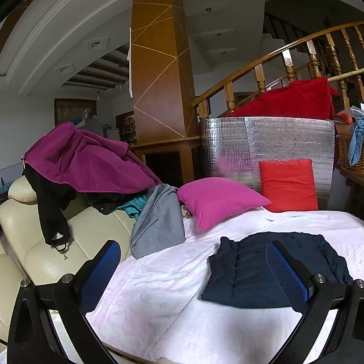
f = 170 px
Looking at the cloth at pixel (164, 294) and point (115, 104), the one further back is point (115, 104).
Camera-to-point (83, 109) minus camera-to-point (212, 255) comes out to 3347 millimetres.
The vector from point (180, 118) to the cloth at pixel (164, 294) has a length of 959 millimetres.
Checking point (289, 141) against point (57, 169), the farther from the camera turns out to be point (289, 141).
